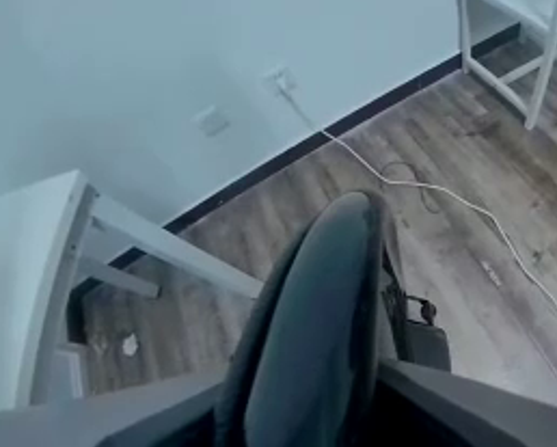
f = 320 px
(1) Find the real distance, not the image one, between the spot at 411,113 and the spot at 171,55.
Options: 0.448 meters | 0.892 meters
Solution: 0.892 meters
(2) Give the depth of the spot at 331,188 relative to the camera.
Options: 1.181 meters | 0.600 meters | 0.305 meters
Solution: 1.181 meters
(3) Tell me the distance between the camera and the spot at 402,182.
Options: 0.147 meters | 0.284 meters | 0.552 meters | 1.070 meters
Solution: 1.070 meters
